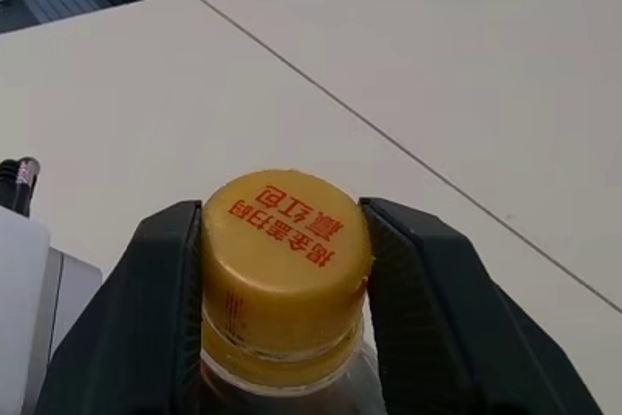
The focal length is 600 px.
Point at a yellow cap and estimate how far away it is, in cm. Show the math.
Position in the image: (285, 242)
Opposite edges: (287, 171), (287, 386)
Span in the image = 386 - 171 = 215 px
Real span ≈ 3.3 cm
Depth = focal length × real span / span in the image = 600 × 3.3 / 215 = 9.2 cm
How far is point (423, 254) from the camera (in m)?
0.076
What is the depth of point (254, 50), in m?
0.493
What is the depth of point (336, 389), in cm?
9.9
